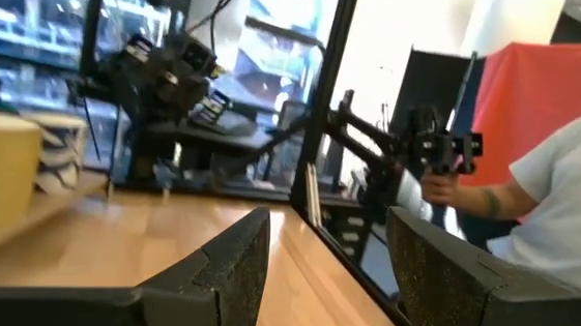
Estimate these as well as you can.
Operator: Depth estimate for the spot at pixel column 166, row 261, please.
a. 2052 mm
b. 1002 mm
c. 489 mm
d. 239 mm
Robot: c. 489 mm
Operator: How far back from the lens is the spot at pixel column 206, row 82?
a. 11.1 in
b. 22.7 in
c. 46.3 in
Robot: b. 22.7 in
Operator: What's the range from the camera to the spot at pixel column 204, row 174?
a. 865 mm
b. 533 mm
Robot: a. 865 mm
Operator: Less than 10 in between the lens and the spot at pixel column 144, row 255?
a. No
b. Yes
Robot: a. No
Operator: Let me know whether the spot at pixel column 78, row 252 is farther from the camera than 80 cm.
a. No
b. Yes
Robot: a. No
